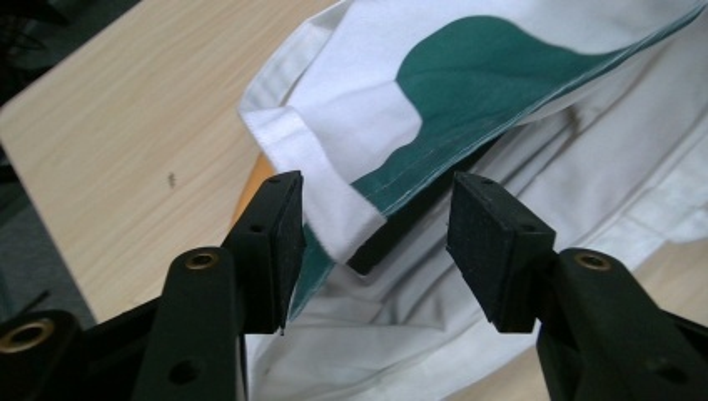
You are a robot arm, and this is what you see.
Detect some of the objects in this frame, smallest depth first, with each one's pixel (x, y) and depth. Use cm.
1. black object: [186, 343]; 6.1 cm
2. black object: [601, 336]; 6.2 cm

